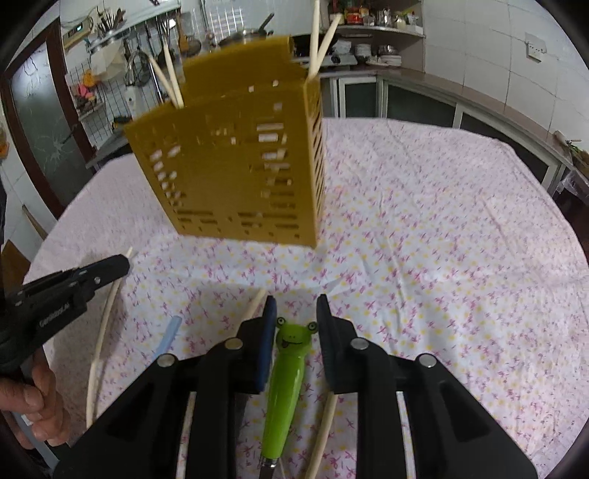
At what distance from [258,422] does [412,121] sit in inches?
54.30

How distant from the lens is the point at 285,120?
4.60 inches

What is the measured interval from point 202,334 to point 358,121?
0.412 m

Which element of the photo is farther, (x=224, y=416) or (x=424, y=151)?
(x=424, y=151)

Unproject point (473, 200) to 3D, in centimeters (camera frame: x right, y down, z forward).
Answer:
(21.2, -4.9, 20.5)

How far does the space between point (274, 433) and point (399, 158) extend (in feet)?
1.053

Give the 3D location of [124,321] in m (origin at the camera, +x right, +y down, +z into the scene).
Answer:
(-0.159, 0.074, 0.157)

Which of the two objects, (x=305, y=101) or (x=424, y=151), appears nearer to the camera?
(x=305, y=101)

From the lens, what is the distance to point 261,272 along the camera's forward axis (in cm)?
18.1

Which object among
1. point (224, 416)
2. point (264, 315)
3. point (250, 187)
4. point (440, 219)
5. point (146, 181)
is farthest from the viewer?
point (146, 181)

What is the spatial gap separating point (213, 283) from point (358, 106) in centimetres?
129.9

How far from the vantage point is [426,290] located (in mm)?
150

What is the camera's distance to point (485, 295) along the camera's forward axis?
134mm

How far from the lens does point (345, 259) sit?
0.593 ft

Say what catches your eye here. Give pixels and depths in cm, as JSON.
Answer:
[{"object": "light blue utensil", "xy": [168, 337], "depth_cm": 14.8}, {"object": "green frog-handled utensil", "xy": [287, 375], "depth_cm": 10.3}, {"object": "cloth", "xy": [441, 240], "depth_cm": 17.7}]

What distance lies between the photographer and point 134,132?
132 millimetres

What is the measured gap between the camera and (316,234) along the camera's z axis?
0.614 feet

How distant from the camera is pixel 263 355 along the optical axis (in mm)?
76
